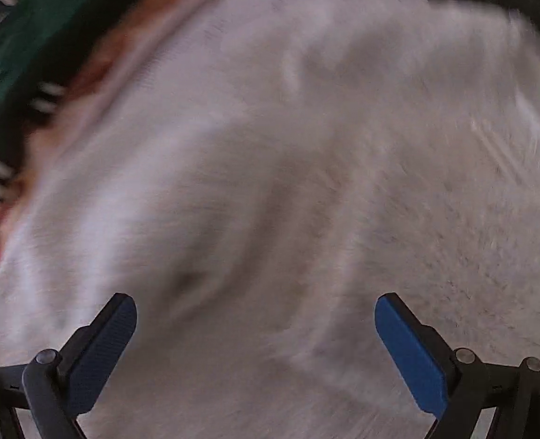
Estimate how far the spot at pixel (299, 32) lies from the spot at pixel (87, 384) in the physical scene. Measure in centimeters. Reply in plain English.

The segment joining the spot at pixel (87, 384) and the spot at pixel (299, 32) has a length of 23.2 cm.

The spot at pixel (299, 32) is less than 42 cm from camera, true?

yes

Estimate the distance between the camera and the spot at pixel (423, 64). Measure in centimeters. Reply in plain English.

Relative to the camera, the spot at pixel (423, 64) sits at a depth of 16.6 cm.

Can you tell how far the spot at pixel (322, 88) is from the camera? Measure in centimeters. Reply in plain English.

Measured from the camera, the spot at pixel (322, 88) is 18.2 cm away.

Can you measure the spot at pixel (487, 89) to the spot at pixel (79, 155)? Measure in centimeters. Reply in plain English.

From the spot at pixel (487, 89) to the spot at pixel (79, 155) it is 32.4 cm.

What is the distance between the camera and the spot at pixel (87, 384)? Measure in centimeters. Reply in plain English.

The camera is separated from the spot at pixel (87, 384) by 6.6 cm.

